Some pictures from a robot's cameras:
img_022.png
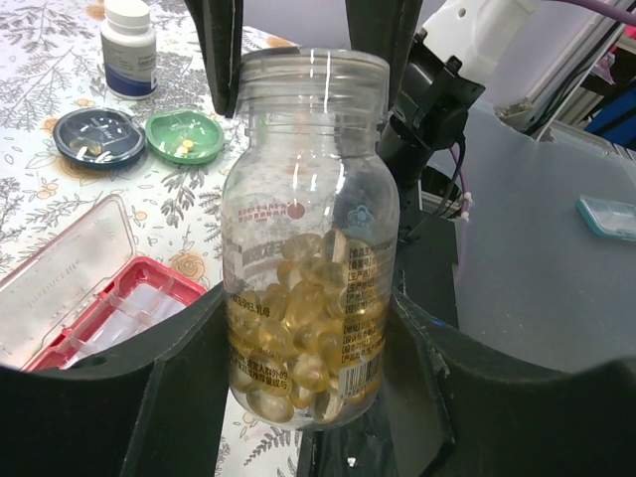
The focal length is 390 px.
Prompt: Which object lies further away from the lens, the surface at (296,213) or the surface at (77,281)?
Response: the surface at (77,281)

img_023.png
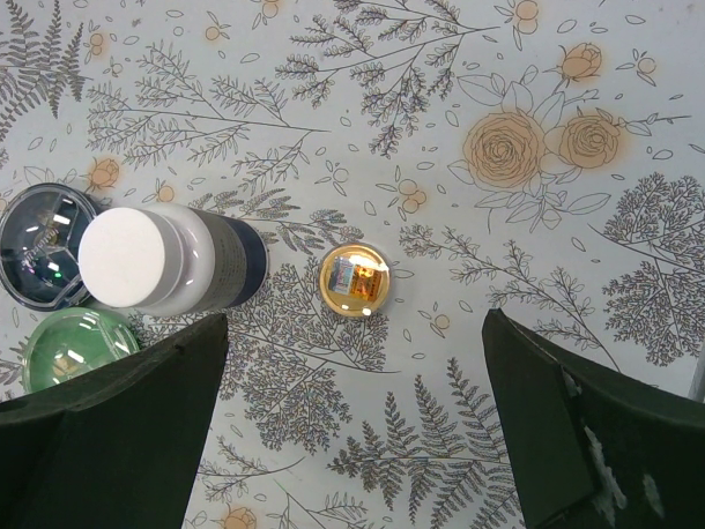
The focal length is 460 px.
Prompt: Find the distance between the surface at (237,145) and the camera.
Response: 0.258 m

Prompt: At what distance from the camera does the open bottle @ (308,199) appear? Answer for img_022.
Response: 0.089 m

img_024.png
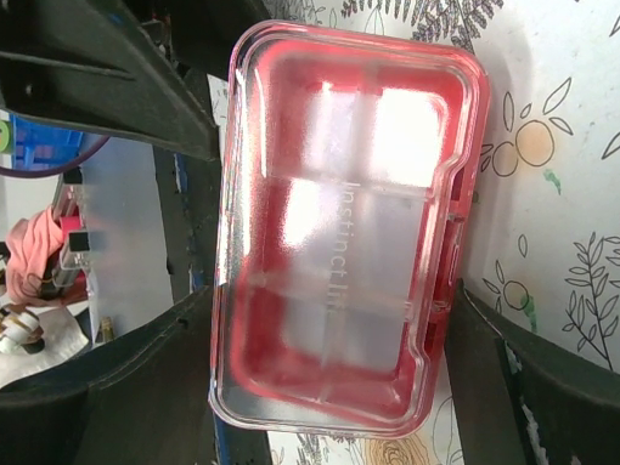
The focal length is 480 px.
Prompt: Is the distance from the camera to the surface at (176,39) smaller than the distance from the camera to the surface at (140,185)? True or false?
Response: true

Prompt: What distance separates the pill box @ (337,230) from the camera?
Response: 0.128 m

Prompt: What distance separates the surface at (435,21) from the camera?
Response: 0.153 m

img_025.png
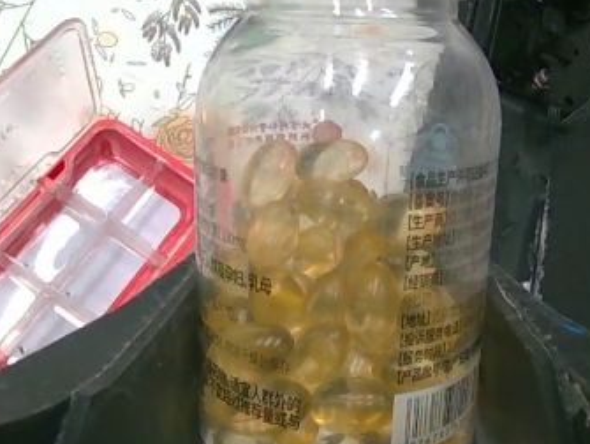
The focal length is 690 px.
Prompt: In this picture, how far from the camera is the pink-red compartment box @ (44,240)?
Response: 0.292 m

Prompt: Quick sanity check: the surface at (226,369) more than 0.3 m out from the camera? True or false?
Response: false

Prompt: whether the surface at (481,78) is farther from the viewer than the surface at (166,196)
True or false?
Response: false

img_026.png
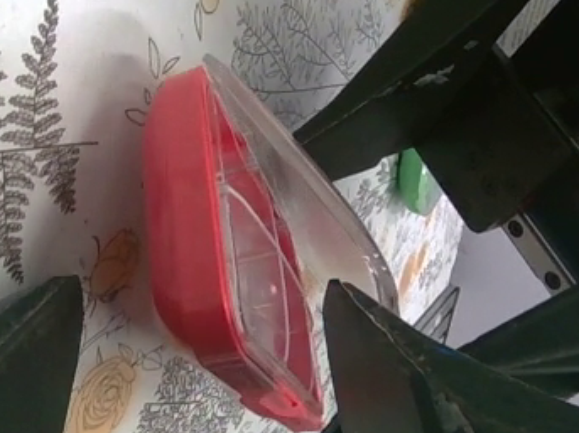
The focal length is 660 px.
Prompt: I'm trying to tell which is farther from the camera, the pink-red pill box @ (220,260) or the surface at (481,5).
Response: the surface at (481,5)

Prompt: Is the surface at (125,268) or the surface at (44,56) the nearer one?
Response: the surface at (44,56)

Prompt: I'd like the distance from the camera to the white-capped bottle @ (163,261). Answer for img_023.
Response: 0.170 m

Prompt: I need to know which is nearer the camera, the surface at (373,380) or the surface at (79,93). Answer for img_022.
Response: the surface at (373,380)

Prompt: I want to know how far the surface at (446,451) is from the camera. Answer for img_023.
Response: 0.230 m

